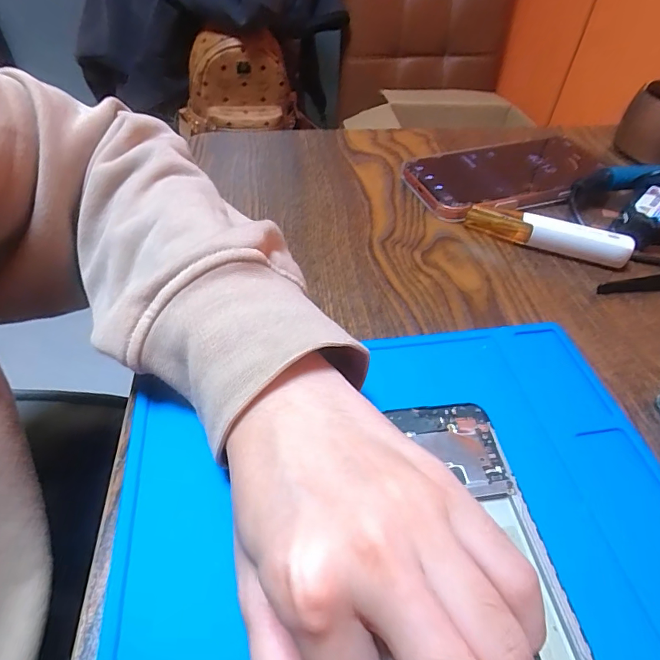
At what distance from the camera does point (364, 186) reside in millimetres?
359

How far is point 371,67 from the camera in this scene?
1095 mm

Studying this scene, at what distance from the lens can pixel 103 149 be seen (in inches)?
10.03

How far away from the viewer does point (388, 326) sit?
0.253 m

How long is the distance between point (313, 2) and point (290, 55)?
142mm

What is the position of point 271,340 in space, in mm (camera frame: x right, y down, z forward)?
(-22, 4, 169)

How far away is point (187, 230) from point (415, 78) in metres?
1.113

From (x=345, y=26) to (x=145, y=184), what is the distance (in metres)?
0.967

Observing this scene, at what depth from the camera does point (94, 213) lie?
0.847 feet

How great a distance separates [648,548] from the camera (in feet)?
0.573

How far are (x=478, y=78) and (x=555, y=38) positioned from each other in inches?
13.15

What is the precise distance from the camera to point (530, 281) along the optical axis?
0.285 meters

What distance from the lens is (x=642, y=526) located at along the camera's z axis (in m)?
0.180

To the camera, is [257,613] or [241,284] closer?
[257,613]

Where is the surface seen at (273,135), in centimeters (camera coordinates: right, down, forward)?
(-5.2, -18.0, 41.2)

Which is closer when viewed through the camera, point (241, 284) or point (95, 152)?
point (241, 284)

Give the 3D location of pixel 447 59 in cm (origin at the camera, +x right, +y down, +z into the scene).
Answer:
(28.7, -66.1, 108.8)

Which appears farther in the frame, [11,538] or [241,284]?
[11,538]

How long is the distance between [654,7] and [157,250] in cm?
152.3

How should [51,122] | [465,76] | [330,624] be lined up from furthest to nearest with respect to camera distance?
[465,76] → [51,122] → [330,624]

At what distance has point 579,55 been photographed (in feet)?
4.256

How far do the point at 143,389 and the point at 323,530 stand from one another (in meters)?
0.132

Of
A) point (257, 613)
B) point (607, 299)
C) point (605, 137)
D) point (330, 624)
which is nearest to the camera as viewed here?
point (330, 624)
